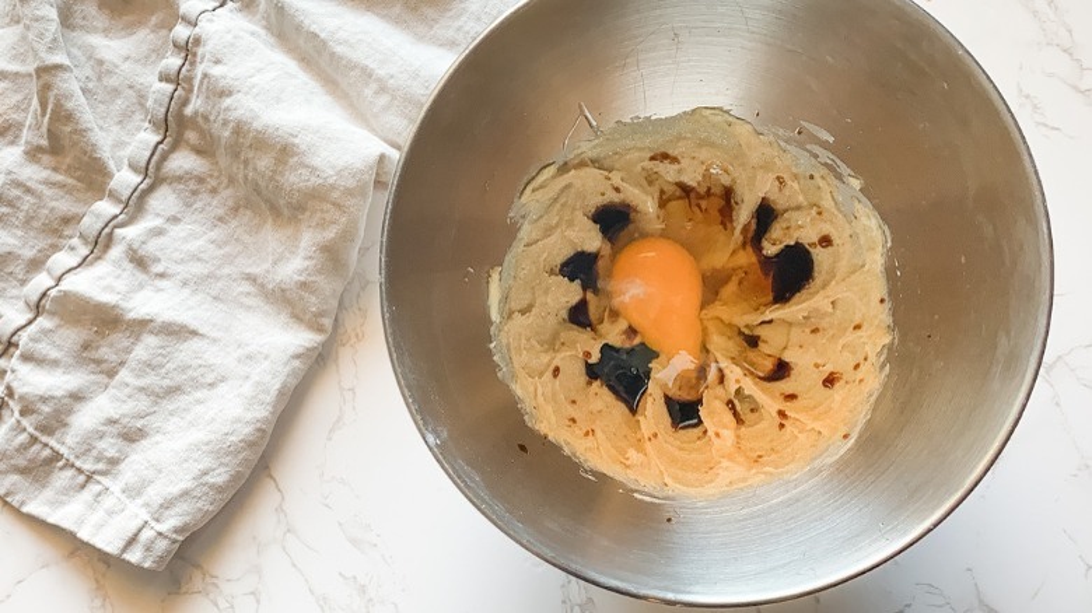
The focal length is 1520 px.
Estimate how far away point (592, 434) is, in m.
0.551
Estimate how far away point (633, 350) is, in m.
0.571
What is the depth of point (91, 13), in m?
0.597
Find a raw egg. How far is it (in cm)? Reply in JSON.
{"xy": [660, 294], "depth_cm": 56.6}
